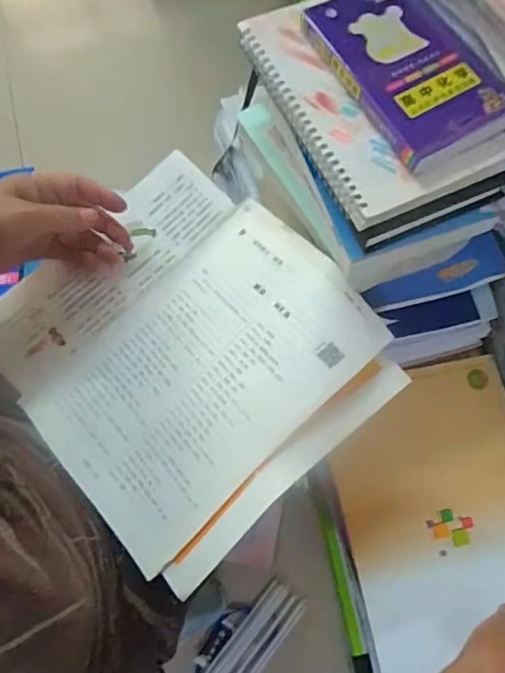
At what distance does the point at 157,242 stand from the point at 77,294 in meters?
0.09

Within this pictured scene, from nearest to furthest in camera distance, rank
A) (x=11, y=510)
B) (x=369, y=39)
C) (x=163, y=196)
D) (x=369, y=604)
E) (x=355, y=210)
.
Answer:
(x=11, y=510) < (x=355, y=210) < (x=369, y=39) < (x=369, y=604) < (x=163, y=196)

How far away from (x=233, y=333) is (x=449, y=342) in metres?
0.24

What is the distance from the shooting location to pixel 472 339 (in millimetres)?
530

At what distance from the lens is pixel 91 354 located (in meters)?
0.49

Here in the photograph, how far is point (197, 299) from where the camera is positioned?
47.8 centimetres

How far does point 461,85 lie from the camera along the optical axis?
0.39 metres

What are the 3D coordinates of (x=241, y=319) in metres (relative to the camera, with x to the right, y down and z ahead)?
(-0.008, -0.014, 0.448)

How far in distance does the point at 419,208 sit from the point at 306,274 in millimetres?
105

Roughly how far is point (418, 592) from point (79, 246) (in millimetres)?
474

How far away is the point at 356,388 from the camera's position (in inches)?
16.24

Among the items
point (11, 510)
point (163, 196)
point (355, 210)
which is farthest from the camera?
point (163, 196)

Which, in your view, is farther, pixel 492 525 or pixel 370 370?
pixel 492 525

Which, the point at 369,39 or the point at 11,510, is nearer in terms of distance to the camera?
the point at 11,510

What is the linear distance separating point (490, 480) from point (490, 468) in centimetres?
1.3

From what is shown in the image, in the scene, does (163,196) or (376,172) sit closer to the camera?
(376,172)

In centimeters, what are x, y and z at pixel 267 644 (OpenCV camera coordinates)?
(2.3, 47.1, 72.5)

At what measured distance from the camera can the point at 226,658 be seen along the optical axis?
28.51 inches

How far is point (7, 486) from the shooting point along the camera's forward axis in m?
0.30

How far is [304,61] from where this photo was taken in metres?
0.43

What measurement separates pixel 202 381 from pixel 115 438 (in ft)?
0.32

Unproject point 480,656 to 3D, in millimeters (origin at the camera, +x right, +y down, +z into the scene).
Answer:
(182, 256, 366)

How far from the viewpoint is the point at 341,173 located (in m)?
0.38
